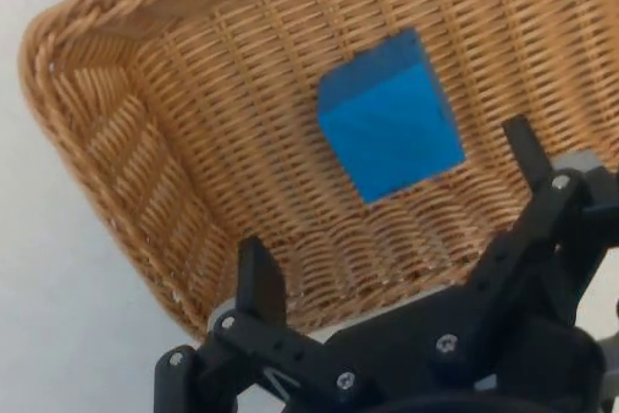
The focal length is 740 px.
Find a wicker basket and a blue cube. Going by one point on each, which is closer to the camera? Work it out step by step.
Wicker basket: at (134, 177), depth: about 37.1 cm
Blue cube: at (390, 115), depth: about 32.1 cm
Compare the depths: 32.1 < 37.1
Closer to the camera: blue cube
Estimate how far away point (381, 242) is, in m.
0.398
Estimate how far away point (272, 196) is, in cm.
40.8
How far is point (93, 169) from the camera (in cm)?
34.8
